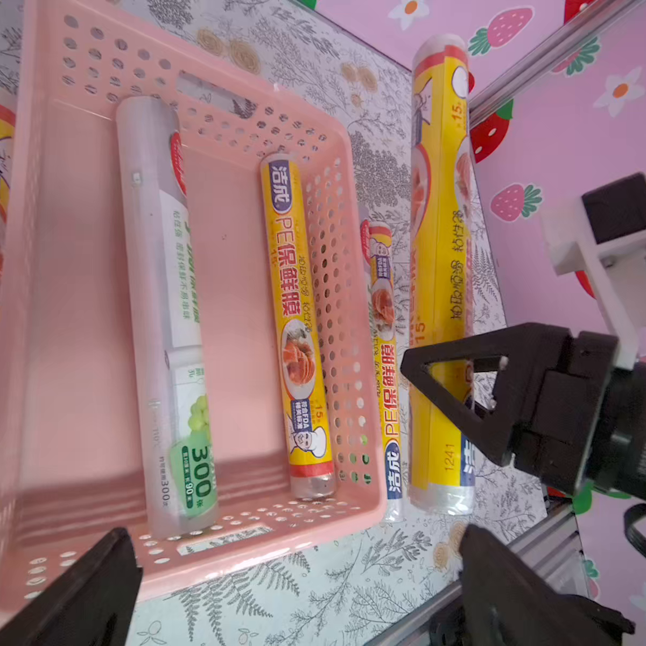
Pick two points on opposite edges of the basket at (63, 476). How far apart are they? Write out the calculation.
Physical size ≈ 33.9 cm
Opposite edges: (173, 590), (222, 61)
Size in the image = √((222 - 173)² + (590 - 61)²) = 531 px
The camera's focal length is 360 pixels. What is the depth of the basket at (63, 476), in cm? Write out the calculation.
Depth = focal length · physical size / size in the image = 360 · 33.9 / 531 = 23.0 cm
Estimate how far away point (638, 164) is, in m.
0.538
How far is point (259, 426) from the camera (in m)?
0.325
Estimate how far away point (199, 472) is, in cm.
24.7
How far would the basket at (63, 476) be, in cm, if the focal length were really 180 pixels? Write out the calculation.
Depth = focal length · physical size / size in the image = 180 · 33.9 / 531 = 11.5 cm
